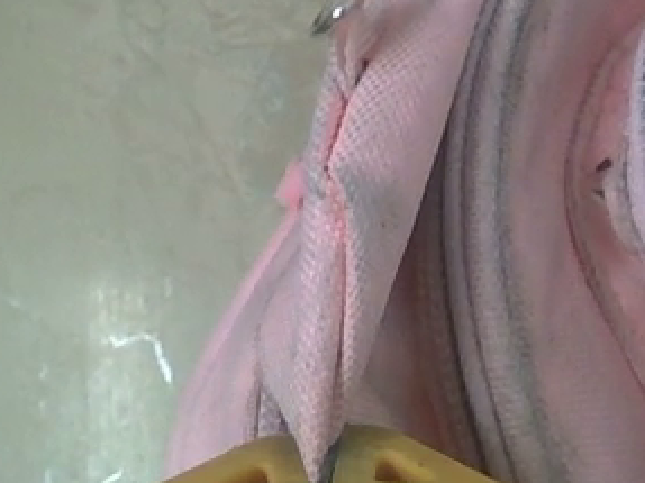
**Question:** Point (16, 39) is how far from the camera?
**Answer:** 382 mm

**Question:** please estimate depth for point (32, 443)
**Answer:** 314 mm

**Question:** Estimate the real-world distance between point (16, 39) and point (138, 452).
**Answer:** 191 mm

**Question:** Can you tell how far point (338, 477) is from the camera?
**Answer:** 82 mm

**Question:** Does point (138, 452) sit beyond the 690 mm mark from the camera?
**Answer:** nope

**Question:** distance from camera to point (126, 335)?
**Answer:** 321 mm

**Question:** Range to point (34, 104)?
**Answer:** 366 mm

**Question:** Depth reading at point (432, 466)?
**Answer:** 84 mm

